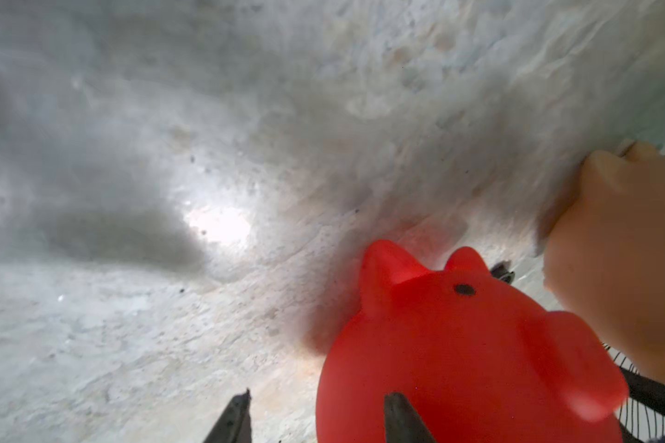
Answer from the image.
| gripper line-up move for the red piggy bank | Right: 6.0 centimeters and up: 0.5 centimeters |
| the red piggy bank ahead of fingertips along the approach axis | 0.6 centimeters |
